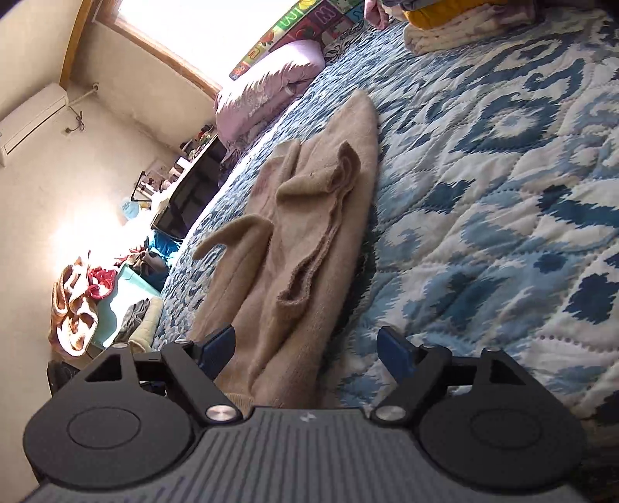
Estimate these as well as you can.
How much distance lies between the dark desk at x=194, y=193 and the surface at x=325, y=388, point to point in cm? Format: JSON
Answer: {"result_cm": 242.8}
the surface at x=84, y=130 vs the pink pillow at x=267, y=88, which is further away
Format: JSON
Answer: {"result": "surface at x=84, y=130"}
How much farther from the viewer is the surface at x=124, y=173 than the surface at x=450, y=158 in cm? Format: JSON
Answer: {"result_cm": 171.7}
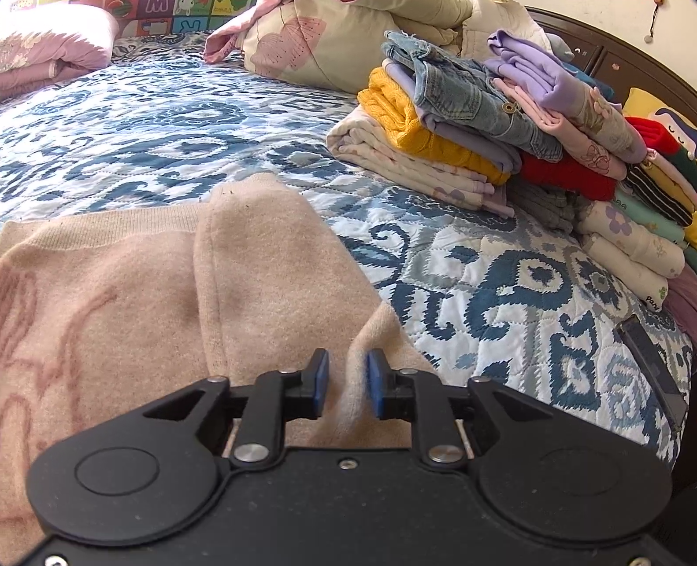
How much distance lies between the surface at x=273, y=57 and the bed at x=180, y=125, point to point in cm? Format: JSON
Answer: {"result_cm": 46.8}
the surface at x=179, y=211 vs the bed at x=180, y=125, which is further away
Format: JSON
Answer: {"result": "bed at x=180, y=125"}
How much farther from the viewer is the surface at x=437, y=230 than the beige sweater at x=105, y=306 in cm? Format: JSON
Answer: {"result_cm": 18.0}
